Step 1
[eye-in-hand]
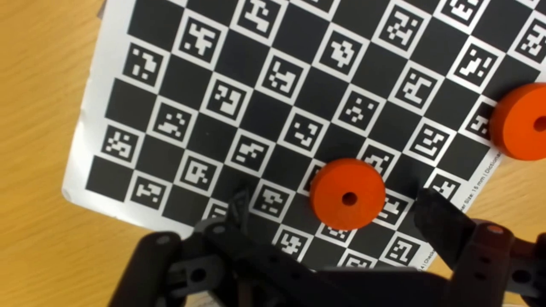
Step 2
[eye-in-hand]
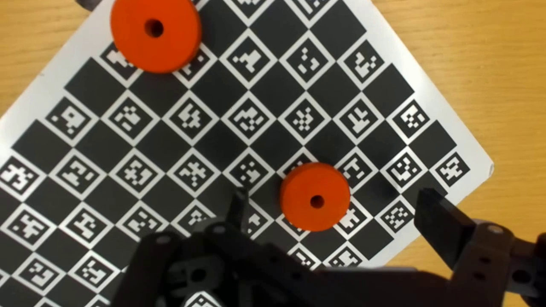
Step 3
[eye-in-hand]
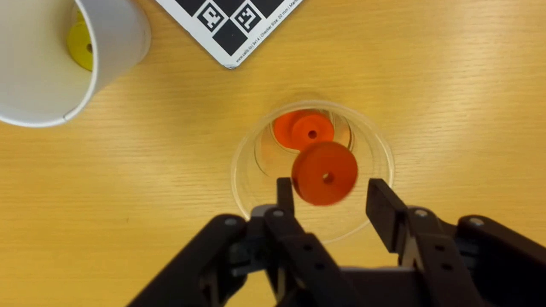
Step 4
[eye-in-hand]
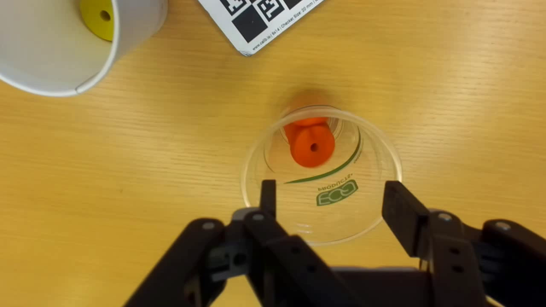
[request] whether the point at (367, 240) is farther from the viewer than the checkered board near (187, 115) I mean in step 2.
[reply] Yes
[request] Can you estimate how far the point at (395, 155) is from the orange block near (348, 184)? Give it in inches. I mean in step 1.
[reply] 1
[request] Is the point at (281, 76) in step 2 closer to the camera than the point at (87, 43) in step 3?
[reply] Yes
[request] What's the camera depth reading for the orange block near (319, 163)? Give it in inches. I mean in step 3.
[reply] 7
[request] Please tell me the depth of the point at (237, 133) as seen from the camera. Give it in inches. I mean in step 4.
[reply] 12
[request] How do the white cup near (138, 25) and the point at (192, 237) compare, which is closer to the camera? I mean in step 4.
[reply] point at (192, 237)
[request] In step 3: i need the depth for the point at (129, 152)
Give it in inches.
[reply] 12
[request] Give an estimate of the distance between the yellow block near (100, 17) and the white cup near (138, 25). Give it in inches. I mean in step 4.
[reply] 3
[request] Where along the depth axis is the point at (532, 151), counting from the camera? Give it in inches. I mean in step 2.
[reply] 7
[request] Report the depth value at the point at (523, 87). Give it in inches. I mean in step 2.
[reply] 7
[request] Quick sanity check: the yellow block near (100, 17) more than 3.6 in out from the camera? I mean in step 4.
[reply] Yes
